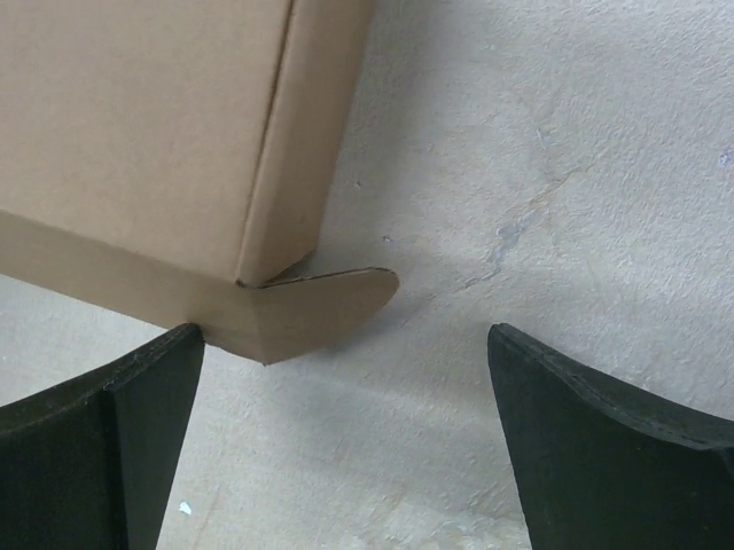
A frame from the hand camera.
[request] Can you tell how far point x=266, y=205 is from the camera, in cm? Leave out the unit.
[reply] 11.0
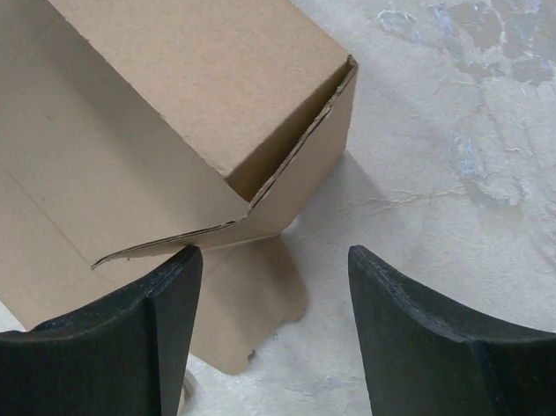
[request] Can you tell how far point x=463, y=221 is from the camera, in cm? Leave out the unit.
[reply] 18.9
